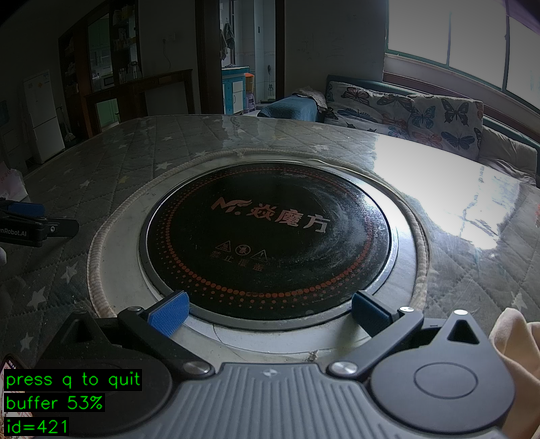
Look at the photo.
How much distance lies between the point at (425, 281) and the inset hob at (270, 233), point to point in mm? 133 millimetres
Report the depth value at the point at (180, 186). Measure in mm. 276 millimetres
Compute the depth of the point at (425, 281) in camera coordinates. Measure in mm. 162 millimetres
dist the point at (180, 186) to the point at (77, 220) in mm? 133 millimetres
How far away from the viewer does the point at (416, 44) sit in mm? 1615 millimetres
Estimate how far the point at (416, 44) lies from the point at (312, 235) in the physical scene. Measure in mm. 2749 millimetres
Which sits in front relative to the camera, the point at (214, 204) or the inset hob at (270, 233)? the inset hob at (270, 233)
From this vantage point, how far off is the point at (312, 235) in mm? 208 millimetres
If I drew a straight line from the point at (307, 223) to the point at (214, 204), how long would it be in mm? 94 millimetres
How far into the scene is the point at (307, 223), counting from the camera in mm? 222 millimetres
